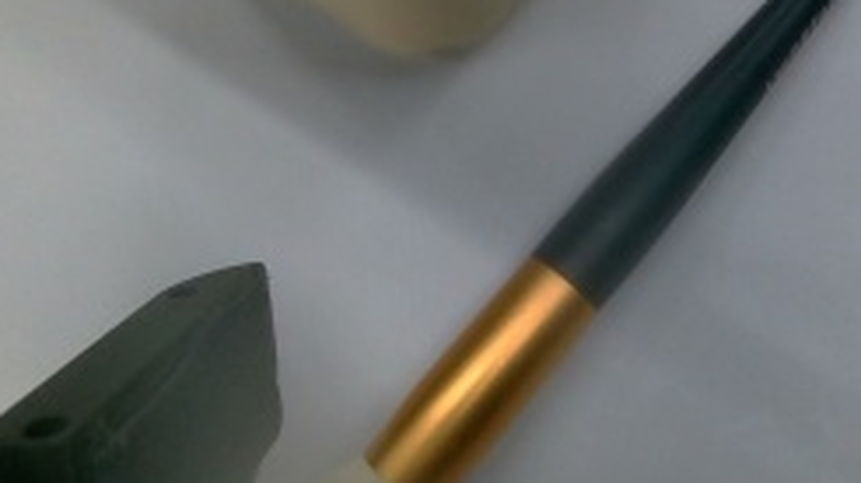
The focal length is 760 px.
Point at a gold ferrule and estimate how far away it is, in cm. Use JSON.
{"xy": [470, 397], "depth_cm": 13.2}
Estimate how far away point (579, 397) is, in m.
0.15
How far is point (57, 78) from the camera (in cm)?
16.2
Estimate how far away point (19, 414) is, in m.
0.06
